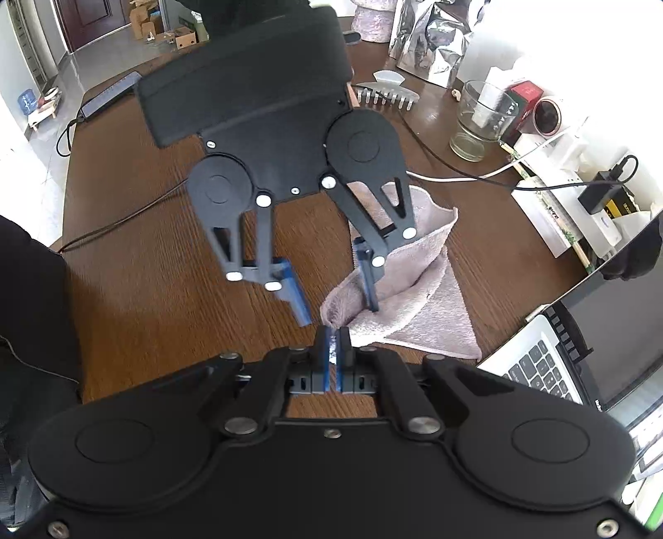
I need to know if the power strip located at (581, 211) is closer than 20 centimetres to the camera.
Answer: No.
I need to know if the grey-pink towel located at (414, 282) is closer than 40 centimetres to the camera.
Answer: Yes.
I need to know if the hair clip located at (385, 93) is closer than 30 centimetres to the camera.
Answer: No.
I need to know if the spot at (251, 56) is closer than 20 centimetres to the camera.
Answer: Yes.
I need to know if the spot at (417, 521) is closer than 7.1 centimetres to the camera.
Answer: Yes.
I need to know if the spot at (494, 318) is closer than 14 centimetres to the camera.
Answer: No.
